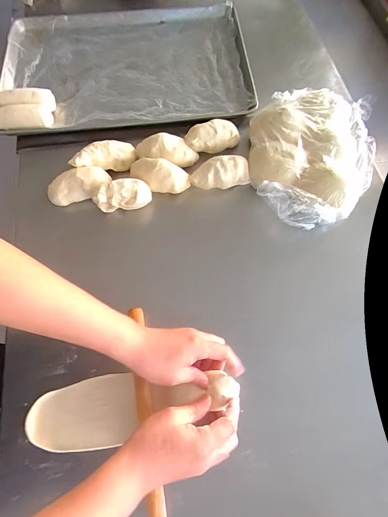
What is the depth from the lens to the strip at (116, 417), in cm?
42.8
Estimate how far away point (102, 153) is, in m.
0.57
